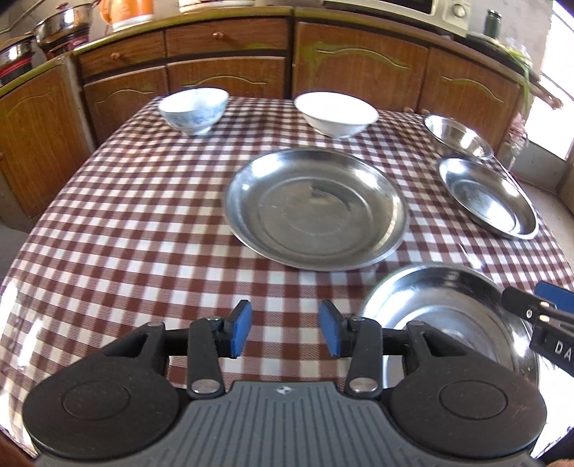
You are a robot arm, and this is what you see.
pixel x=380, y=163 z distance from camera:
41.0 cm
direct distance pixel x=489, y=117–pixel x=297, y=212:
81.7 cm
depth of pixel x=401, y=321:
22.2 cm
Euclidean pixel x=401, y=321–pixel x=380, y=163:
28.2 cm
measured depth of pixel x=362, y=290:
25.1 cm
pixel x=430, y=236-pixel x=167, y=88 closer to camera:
pixel x=430, y=236
